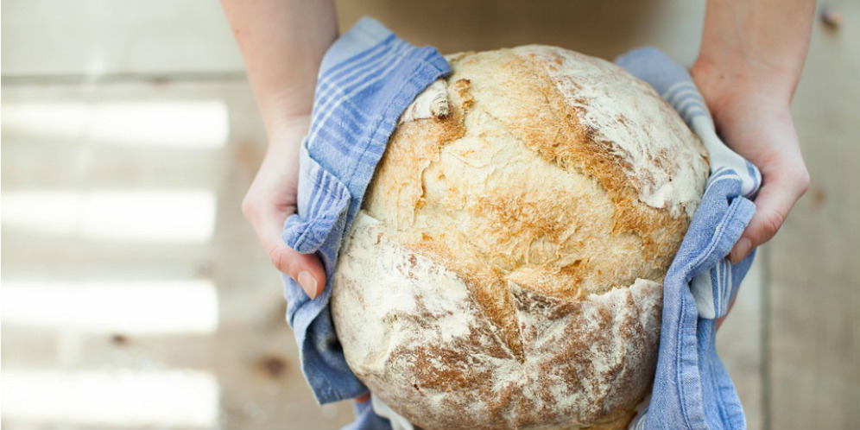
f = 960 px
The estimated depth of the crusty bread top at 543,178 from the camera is 65.9 centimetres.
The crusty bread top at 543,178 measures 23.5 centimetres across.
